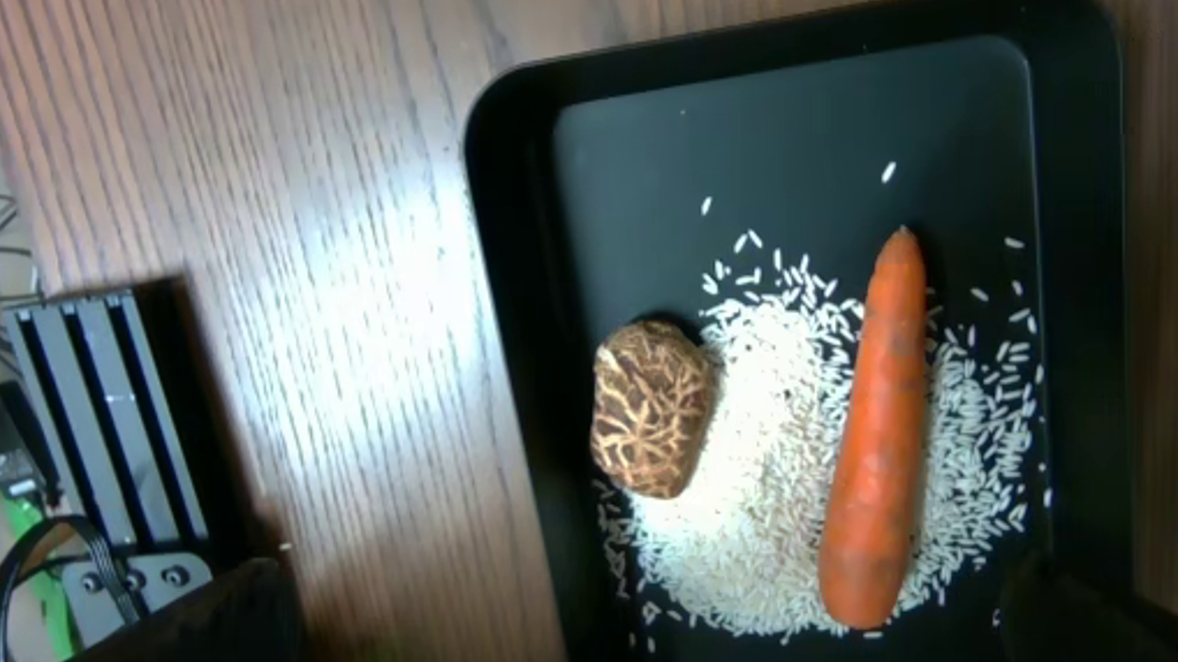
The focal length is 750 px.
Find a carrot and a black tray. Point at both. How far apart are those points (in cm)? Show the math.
Carrot: pixel (873, 489), depth: about 24.8 cm
Black tray: pixel (956, 84), depth: about 23.7 cm
Gap across the image: about 13.3 cm
Depth gap = 24.8 - 23.7 = 1.1 cm
Straight-line distance = sqrt(gap across the image^2 + depth gap^2) = sqrt(13.3^2 + 1.1^2) = 13.3 cm
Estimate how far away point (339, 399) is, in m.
0.301
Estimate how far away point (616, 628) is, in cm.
30.2
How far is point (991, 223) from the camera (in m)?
0.246
